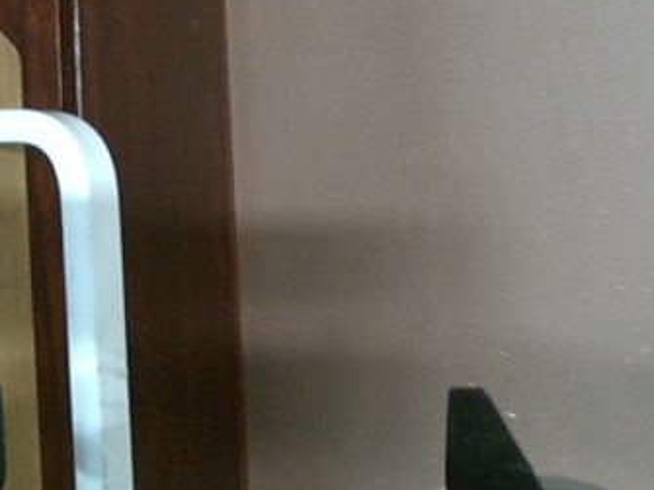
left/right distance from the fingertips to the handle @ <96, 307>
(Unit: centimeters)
Left by 2.6cm
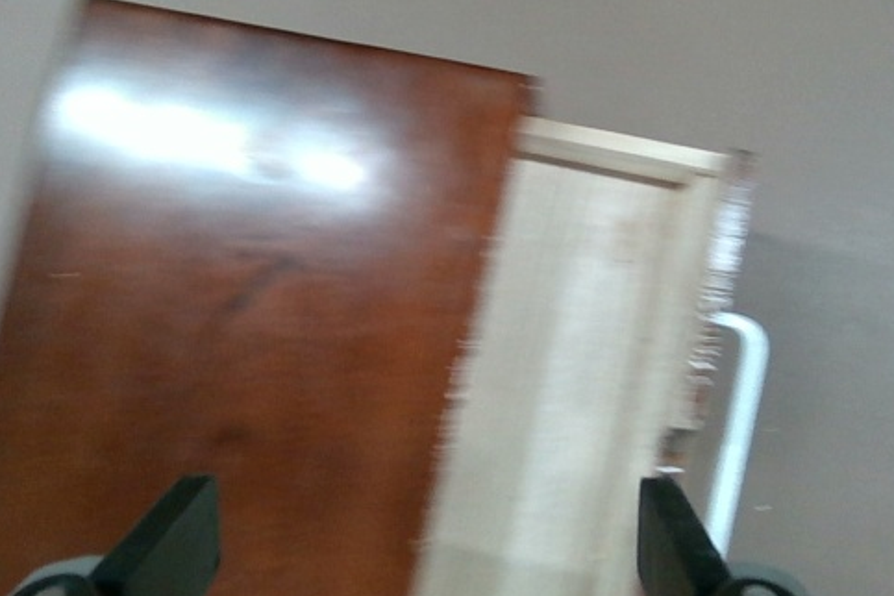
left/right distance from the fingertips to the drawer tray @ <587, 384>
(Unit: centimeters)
Right by 7.7cm
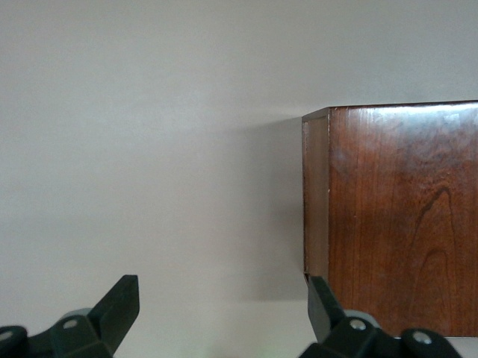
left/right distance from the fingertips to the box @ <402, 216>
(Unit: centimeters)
Right by 23.5cm
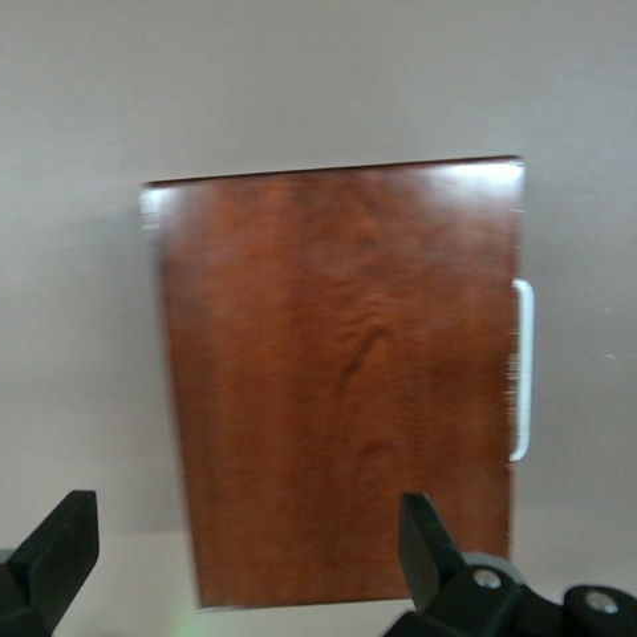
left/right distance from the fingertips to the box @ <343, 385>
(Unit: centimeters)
Right by 5.6cm
